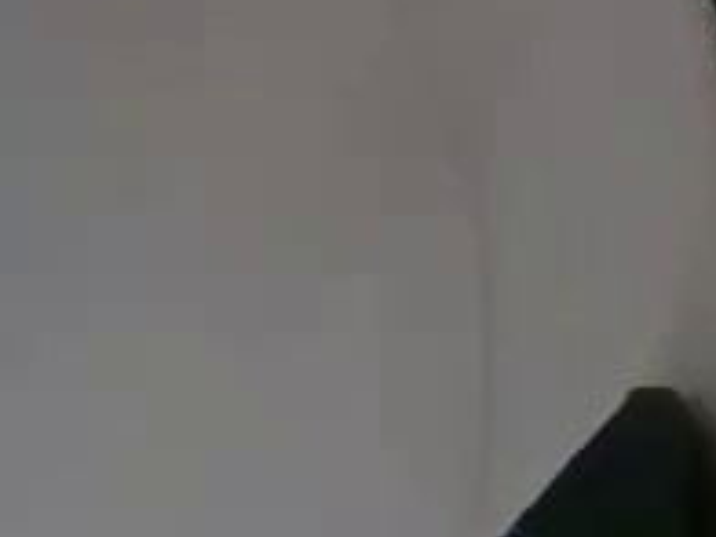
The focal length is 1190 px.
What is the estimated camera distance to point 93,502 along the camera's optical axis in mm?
162

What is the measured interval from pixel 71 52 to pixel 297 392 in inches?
2.00

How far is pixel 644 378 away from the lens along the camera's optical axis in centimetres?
10.4

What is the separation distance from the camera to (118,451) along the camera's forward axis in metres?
0.159

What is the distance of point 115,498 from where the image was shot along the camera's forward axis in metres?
0.160

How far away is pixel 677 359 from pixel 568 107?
0.026 meters

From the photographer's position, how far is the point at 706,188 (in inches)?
3.53

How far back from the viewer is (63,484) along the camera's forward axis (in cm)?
16.4

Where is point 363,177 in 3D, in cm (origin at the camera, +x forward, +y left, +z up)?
(13.4, -0.1, 1.0)

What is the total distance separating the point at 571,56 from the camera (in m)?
0.104

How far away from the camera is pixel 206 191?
148mm

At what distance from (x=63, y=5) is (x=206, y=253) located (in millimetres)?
36

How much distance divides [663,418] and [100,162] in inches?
3.40

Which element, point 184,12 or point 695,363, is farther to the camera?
point 184,12

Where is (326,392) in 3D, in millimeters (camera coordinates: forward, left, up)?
(142, 3, -14)

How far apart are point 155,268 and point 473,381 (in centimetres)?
4.6

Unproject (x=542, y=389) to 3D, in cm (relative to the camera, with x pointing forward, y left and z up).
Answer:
(12.0, -1.9, -1.2)

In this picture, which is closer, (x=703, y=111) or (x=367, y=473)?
(x=703, y=111)

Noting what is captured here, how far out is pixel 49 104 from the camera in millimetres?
159

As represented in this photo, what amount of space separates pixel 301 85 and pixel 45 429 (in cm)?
6.0
